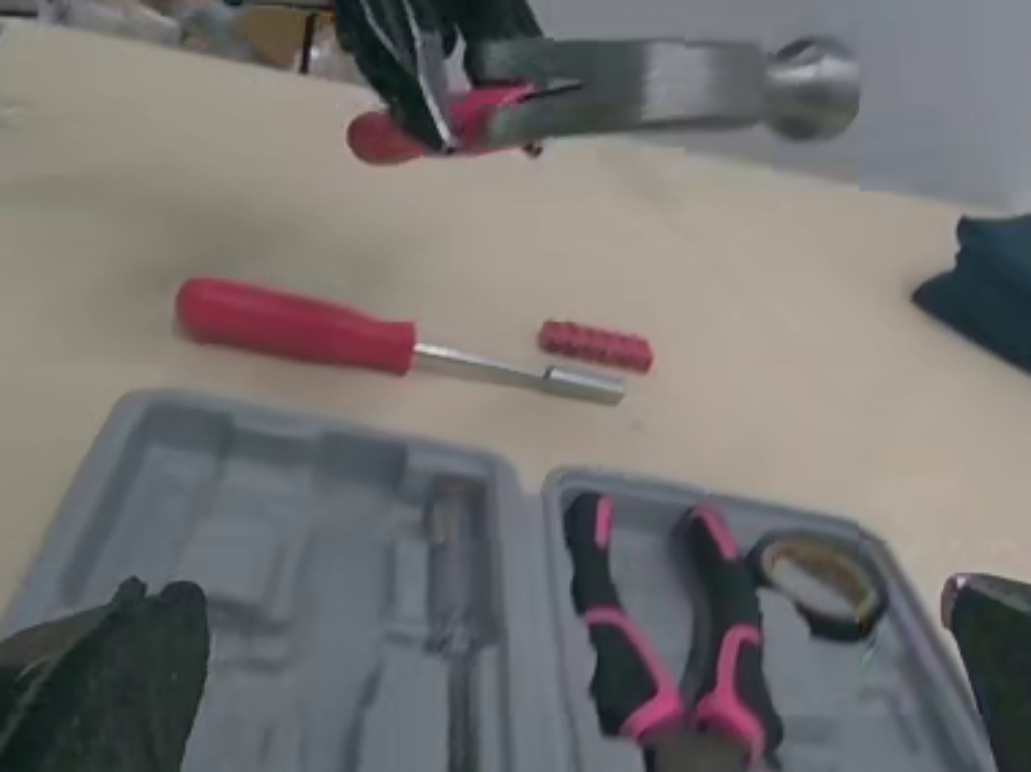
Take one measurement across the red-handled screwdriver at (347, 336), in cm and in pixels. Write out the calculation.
Actual size: about 17.1 cm
Edges: (179, 303), (623, 390)
Size in pixels = sqrt((623 - 179)^2 + (390 - 303)^2) = 452 px
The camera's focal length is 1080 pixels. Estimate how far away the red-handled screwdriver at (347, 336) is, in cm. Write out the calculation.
Distance from the camera = focal length * actual size / size in pixels = 1080 * 17.1 / 452 = 40.9 cm
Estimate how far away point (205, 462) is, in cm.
31.2
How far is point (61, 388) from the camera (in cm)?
33.6
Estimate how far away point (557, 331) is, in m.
0.459
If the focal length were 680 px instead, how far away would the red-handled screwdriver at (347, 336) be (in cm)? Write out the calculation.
Distance from the camera = focal length * actual size / size in pixels = 680 * 17.1 / 452 = 25.7 cm
